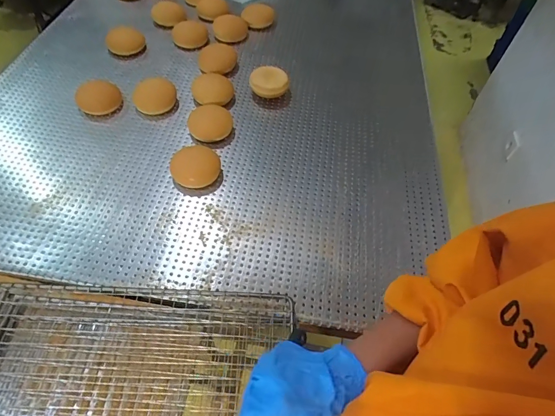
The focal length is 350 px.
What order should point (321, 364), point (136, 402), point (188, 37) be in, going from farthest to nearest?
point (188, 37)
point (136, 402)
point (321, 364)

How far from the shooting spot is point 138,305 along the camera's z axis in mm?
543

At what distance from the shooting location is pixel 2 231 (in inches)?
24.29

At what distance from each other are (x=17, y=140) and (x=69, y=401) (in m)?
0.588

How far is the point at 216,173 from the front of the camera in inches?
27.99

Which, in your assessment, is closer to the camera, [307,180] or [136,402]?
[136,402]

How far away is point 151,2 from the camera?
107.3 centimetres

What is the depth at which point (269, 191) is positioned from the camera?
0.710 m

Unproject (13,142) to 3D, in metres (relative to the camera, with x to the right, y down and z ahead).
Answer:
(-0.580, -0.143, 0.760)

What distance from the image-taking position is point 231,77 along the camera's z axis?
3.039 ft

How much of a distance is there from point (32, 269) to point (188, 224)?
26.3 cm

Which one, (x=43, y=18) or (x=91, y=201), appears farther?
(x=43, y=18)

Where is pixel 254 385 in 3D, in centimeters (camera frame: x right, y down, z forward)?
(-2.1, 16.2, 31.9)

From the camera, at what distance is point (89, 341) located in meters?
0.509

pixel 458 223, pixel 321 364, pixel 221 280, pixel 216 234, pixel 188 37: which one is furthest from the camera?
pixel 458 223

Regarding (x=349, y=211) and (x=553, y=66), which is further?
(x=553, y=66)

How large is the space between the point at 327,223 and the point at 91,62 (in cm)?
76.3

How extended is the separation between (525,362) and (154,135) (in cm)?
76.9

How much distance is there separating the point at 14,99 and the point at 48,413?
2.410 ft

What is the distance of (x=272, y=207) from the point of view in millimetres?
690

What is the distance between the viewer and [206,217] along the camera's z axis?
0.669m

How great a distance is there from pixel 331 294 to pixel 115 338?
34.0 centimetres

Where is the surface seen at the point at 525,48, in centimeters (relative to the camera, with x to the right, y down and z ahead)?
(83.1, -53.6, 118.7)
